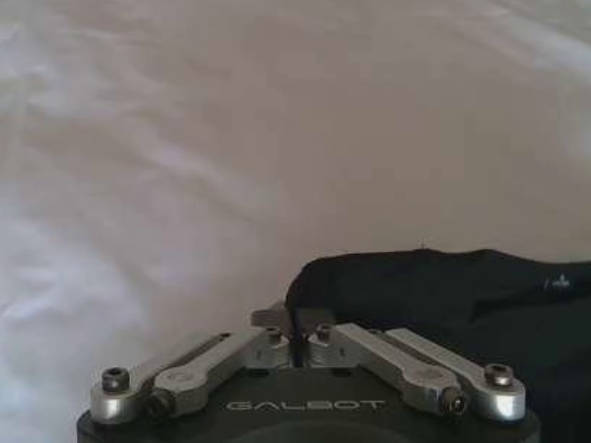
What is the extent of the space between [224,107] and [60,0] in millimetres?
260

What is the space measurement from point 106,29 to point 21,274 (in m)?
0.329

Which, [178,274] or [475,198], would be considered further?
[475,198]

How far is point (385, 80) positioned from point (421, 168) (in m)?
0.132

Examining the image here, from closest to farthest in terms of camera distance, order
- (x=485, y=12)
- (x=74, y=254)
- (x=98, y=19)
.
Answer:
(x=74, y=254) → (x=98, y=19) → (x=485, y=12)

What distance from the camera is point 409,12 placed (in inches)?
26.68

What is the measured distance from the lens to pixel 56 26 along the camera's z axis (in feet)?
1.824

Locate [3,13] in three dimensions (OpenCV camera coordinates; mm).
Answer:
(-302, -215, 562)

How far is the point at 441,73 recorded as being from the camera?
0.589 metres

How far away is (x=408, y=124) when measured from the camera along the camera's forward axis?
522mm

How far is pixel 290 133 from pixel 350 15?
0.253 m

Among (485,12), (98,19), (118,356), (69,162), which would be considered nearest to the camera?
(118,356)

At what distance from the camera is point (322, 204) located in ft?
1.410

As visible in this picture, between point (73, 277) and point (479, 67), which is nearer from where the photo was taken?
point (73, 277)

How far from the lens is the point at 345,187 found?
44.9 centimetres

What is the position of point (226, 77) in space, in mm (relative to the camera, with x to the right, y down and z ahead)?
(-66, -136, 536)

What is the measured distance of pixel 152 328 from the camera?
33.3 cm

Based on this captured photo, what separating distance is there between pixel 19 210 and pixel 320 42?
36.8cm

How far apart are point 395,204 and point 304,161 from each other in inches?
3.14

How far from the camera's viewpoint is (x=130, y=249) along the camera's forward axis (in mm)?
367

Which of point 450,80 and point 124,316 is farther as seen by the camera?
point 450,80

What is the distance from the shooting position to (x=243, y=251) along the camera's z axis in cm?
38.7

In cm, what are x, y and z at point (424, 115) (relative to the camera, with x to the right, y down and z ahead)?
(11.8, -9.8, 53.4)
